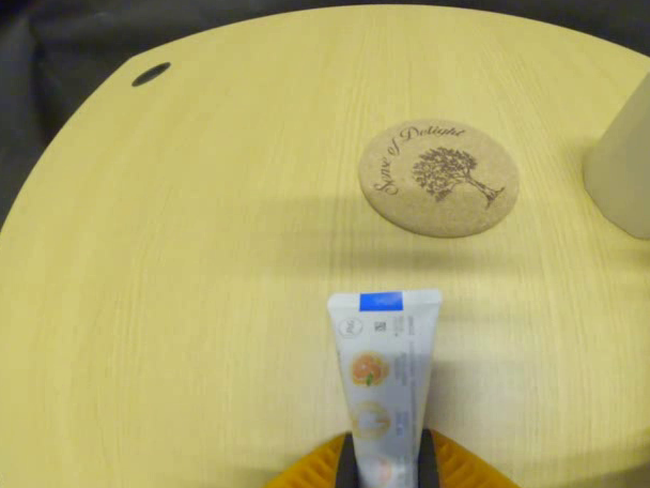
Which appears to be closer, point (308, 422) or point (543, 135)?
point (308, 422)

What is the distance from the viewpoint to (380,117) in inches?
9.09

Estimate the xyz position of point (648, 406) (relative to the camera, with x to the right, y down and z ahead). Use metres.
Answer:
(0.180, 0.097, 0.102)

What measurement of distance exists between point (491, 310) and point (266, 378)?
0.121 meters

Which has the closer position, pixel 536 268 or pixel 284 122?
pixel 536 268

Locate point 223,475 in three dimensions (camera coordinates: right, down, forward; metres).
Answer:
(-0.061, 0.132, 0.133)

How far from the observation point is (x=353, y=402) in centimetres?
10.3

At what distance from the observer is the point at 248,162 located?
0.754 feet

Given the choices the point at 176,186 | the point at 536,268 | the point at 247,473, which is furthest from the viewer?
the point at 176,186

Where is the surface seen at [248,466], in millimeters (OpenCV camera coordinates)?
(-46, 123, 134)

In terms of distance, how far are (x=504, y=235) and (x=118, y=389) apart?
0.844 feet

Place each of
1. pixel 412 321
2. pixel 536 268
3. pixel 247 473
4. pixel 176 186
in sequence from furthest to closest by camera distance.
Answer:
pixel 176 186, pixel 536 268, pixel 247 473, pixel 412 321

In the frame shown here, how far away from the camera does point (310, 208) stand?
0.199 meters

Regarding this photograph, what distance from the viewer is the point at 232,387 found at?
0.514ft

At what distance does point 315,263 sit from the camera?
0.181m

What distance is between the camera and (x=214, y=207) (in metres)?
0.215

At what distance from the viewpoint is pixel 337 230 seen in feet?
0.619

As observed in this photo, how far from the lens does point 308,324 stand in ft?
0.544

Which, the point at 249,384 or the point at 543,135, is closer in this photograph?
the point at 249,384

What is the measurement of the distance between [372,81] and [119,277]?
0.258 meters

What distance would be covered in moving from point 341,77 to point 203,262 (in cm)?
20.9

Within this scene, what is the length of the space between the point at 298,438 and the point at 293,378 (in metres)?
0.035

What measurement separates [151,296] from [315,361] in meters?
0.116
